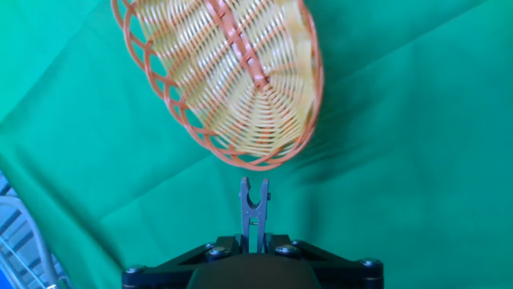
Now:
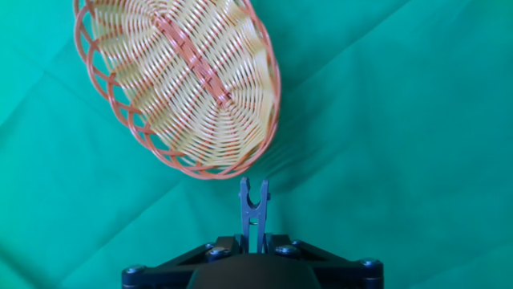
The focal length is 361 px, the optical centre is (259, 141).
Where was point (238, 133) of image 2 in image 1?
[274, 120]
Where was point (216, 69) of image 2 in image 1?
[256, 48]
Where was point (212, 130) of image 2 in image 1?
[248, 112]
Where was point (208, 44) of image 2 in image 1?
[249, 19]
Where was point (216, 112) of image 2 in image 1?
[253, 94]
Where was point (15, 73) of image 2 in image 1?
[56, 20]
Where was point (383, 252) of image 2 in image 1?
[409, 257]
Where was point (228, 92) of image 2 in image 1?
[266, 76]
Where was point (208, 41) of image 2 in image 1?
[249, 15]
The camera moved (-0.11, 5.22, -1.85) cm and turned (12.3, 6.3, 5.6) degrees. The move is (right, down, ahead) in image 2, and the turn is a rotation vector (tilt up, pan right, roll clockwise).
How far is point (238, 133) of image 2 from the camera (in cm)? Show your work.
Same point in image 1: (274, 120)
Lens distortion: small
With the camera's turn undone = (274, 120) rotated by (-12.3, -6.3, -5.6) degrees = (236, 199)
Shift in y = 199 - 133 = 66 px
Pixels from centre = 199 - 141 = 58 px
Depth = (focal length * move down - pixels from centre * move ahead) / shift = (361 * 5.22 - 58 * (-1.85)) / 66 = (1884.42 - (-107.3)) / 66 = 1991.72 / 66 = 30.2 cm
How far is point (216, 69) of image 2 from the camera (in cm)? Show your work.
Same point in image 1: (256, 48)
Lens distortion: small
With the camera's turn undone = (256, 48) rotated by (-12.3, -6.3, -5.6) degrees = (212, 130)
Shift in y = 130 - 69 = 61 px
Pixels from centre = 130 - 141 = -11 px
Depth = (focal length * move down - pixels from centre * move ahead) / shift = (361 * 5.22 - (-11) * (-1.85)) / 61 = (1884.42 - 20.35) / 61 = 1864.07 / 61 = 30.6 cm
